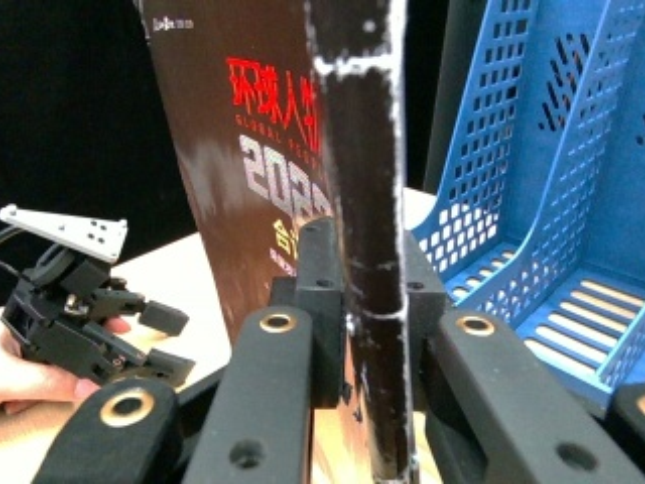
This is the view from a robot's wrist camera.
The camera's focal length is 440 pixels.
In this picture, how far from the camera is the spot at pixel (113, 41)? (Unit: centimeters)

~105.8 centimeters.

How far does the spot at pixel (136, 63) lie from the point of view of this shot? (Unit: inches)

~44.0 inches.

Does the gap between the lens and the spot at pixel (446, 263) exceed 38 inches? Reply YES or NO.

NO.

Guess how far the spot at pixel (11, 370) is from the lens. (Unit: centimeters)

~30.1 centimeters.

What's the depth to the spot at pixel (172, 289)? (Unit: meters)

~0.468 meters.

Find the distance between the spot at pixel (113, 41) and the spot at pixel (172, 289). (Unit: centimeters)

~87.4 centimeters.

